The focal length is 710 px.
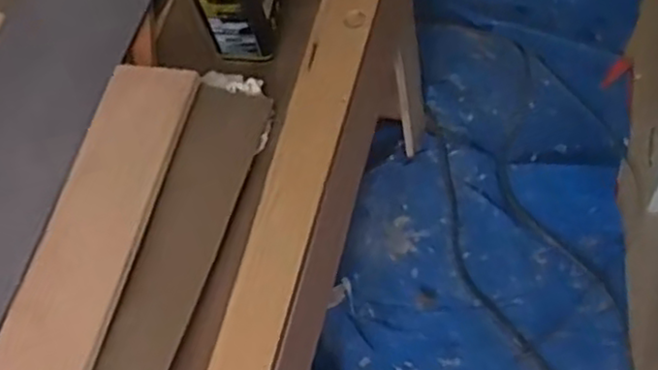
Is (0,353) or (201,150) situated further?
(201,150)

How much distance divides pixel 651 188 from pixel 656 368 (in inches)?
16.33

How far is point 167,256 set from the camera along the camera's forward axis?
92.5 centimetres

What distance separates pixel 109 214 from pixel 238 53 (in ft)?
0.99

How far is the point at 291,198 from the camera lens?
96.0 centimetres

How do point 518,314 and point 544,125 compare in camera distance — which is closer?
point 518,314

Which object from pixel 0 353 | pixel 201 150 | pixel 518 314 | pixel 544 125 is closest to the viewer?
pixel 0 353

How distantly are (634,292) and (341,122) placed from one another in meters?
0.77

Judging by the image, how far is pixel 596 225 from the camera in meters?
1.47

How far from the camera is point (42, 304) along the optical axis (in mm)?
897

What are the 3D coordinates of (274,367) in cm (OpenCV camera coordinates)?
(-6.4, 22.4, 86.8)

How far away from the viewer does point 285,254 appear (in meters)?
0.93

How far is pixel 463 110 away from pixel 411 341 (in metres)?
0.60

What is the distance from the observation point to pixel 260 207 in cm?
95.1

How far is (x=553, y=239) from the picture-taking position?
1.50 metres

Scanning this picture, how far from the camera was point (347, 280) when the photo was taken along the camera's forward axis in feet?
4.82

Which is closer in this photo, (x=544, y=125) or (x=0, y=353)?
(x=0, y=353)

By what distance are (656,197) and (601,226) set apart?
5.51 inches

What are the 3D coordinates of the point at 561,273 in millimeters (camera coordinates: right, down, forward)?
(492, 185, 1439)

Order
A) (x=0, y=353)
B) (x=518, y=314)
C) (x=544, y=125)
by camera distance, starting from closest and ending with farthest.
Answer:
(x=0, y=353) → (x=518, y=314) → (x=544, y=125)

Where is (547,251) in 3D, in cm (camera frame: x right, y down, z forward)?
(47.2, 14.1, 148.3)

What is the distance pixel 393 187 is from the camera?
5.277 ft

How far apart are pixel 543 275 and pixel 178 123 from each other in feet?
2.73
